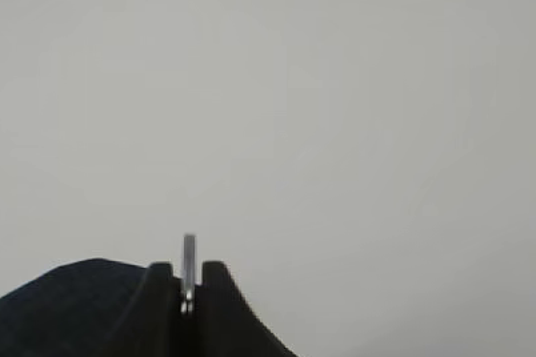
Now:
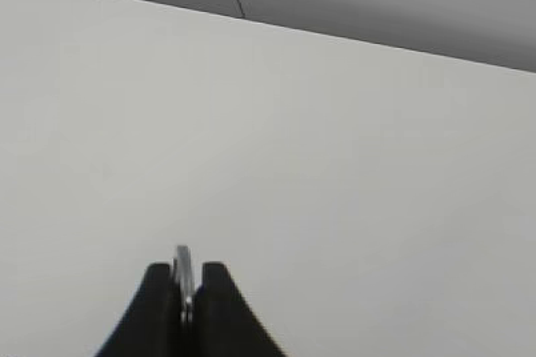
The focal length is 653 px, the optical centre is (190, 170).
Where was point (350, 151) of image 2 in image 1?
[379, 67]
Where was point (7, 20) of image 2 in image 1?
out of view
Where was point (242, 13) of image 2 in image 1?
out of view
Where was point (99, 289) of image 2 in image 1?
[127, 229]
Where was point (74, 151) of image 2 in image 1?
[89, 94]
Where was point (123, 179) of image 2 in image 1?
[142, 117]
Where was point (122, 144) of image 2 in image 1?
[138, 83]
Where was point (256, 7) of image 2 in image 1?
out of view
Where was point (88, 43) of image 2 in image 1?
out of view
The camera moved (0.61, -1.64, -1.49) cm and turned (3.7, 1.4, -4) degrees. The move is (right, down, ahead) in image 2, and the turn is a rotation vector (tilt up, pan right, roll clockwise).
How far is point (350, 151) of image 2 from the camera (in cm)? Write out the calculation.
Same point in image 1: (379, 67)
Lens distortion: small
Corrected for the turn = (379, 67) rotated by (-3.7, -1.4, 4) degrees = (366, 123)
Shift in y = 123 - 151 = -28 px
Pixels from centre = 123 - 170 = -47 px
Depth = (focal length * move down - pixels from centre * move ahead) / shift = (653 * (-1.64) - (-47) * (-1.49)) / (-28) = (-1070.92 - 70.03) / (-28) = -1140.95 / (-28) = 40.7 cm
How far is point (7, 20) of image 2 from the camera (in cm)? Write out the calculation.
Same point in image 1: out of view, so can't triangulate
Depth: about 70.6 cm
